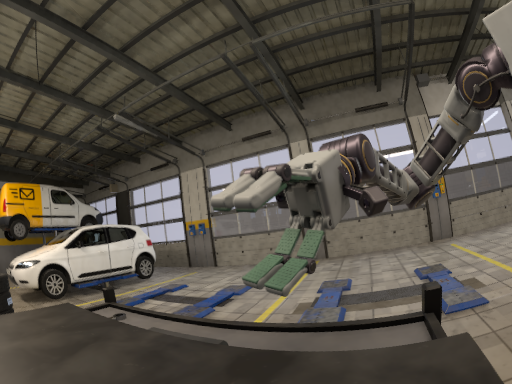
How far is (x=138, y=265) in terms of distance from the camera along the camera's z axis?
18.974ft

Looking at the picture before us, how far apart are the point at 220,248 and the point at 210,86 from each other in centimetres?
466.6

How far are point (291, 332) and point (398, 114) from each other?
267.19 inches

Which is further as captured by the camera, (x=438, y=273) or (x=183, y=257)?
(x=183, y=257)

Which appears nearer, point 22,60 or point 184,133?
point 22,60

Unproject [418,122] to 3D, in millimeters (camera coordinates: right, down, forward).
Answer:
(4171, -1784, 5334)

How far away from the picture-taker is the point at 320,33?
407.4 cm

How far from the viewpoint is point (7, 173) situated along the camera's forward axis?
288.09 inches

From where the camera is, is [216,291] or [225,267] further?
[225,267]

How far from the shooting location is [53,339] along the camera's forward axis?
0.401 feet

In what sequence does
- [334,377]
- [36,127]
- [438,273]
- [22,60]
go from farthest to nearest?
[36,127] > [22,60] > [438,273] > [334,377]

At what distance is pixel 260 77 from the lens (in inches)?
218.23

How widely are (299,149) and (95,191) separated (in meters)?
10.08

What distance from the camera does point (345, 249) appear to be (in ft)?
19.64

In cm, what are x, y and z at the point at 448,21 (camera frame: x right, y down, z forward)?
(406.7, -360.2, 329.6)

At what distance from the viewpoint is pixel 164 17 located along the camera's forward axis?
3269mm

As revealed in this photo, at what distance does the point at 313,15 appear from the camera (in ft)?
12.15

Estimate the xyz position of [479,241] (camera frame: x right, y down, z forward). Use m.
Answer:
(4.512, 0.999, 3.571)

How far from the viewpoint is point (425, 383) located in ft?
0.20

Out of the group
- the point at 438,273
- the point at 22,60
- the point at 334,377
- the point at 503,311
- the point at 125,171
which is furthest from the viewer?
the point at 125,171

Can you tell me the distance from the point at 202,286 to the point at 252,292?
4.513 ft

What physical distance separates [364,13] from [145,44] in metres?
4.19

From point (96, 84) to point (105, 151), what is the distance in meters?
3.68
